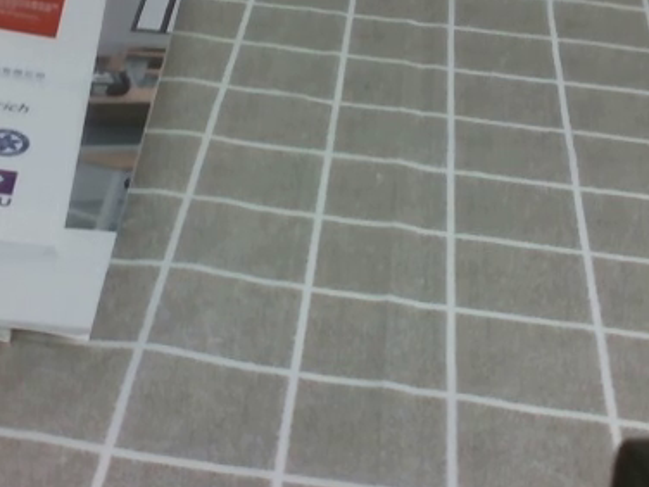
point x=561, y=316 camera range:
14 inches
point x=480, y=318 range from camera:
14 inches
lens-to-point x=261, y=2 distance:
20 inches
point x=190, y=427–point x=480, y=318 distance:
4 inches
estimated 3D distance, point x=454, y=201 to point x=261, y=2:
6 inches
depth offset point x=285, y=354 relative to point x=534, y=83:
-6 inches
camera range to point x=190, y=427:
12 inches
